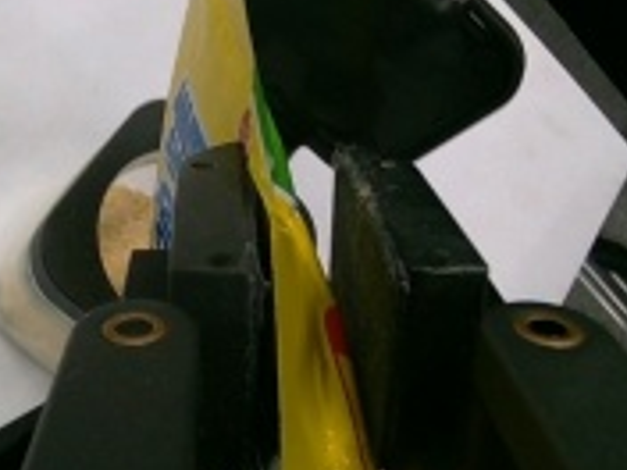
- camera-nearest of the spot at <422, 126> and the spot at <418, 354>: spot at <418, 354>
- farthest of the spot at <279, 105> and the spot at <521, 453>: spot at <279, 105>
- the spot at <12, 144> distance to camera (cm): 28.4
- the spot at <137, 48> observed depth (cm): 32.4
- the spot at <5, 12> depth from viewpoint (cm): 29.5
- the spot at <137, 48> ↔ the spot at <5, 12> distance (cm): 5.7
